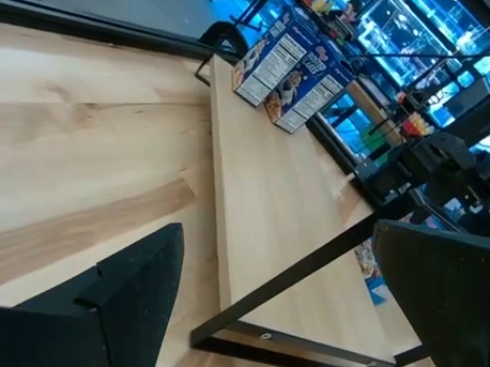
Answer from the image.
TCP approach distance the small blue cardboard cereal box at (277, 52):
370 mm
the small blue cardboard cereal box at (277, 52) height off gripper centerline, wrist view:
55 mm up
